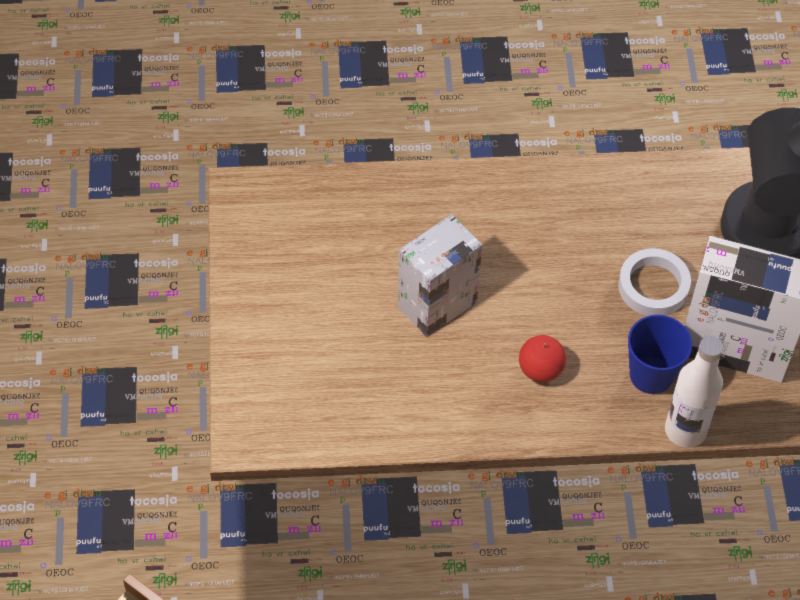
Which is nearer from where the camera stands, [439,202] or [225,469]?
[225,469]

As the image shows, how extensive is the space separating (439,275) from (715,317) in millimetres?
388

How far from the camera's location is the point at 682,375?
101.11 inches

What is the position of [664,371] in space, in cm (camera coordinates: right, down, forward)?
(36.7, 9.9, 264.2)

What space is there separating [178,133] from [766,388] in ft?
4.945

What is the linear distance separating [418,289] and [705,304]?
0.400 meters

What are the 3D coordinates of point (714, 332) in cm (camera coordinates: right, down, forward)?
(44.2, 4.6, 268.0)

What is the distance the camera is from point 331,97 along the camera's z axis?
12.619 ft

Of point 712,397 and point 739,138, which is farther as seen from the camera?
point 739,138

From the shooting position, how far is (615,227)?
2.873 m

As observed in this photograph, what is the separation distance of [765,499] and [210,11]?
1.526 metres

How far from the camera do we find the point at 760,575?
10.856ft

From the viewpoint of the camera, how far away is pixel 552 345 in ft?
8.830

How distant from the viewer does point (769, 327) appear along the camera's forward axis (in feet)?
8.624

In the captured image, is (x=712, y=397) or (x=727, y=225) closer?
(x=712, y=397)

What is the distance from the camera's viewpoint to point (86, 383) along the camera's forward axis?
3.488m

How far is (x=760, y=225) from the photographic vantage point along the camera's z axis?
110.52 inches
